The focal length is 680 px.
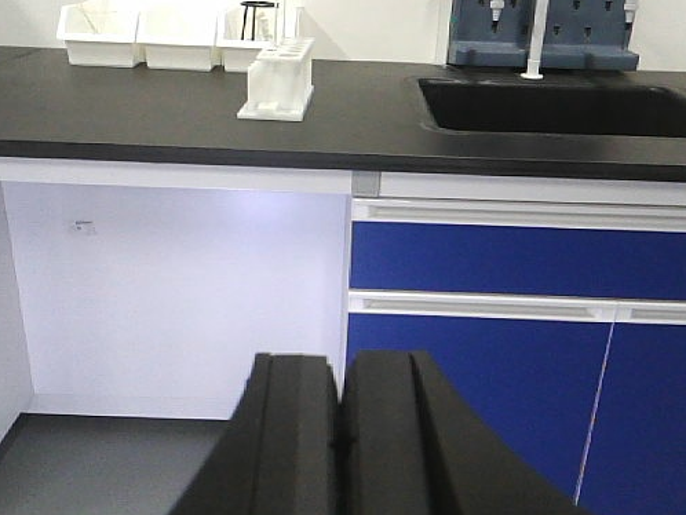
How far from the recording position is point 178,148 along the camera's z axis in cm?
88.8

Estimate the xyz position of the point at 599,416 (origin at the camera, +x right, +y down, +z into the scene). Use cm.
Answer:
(39.4, 24.3, 107.3)

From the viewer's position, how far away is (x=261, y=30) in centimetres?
140.9

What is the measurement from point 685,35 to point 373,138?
0.997 m

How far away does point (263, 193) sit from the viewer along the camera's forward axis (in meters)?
1.286

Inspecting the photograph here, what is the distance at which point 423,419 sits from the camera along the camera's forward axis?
0.097 meters

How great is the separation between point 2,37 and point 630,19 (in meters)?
1.354

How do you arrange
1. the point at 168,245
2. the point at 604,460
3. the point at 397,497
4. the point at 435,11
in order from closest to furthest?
1. the point at 397,497
2. the point at 604,460
3. the point at 168,245
4. the point at 435,11

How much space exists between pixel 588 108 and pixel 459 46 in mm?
305

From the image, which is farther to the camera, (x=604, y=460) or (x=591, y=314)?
(x=604, y=460)

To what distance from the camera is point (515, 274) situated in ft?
3.208

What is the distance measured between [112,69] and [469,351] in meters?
0.893

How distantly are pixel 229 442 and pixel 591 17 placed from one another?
5.262 ft

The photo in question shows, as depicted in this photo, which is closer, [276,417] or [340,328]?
[276,417]

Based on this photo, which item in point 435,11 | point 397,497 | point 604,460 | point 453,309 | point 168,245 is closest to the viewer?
point 397,497

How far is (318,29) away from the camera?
1.536 metres

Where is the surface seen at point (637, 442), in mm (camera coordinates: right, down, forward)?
(457, 287, 1093)

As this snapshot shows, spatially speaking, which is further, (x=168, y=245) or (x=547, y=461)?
(x=168, y=245)

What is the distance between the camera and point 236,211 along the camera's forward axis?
4.276ft

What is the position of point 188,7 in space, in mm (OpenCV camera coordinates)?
(-349, -564, 1513)

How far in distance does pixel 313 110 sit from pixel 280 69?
0.108 meters

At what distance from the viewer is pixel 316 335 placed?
1407mm

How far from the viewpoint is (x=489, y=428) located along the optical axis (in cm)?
9.3
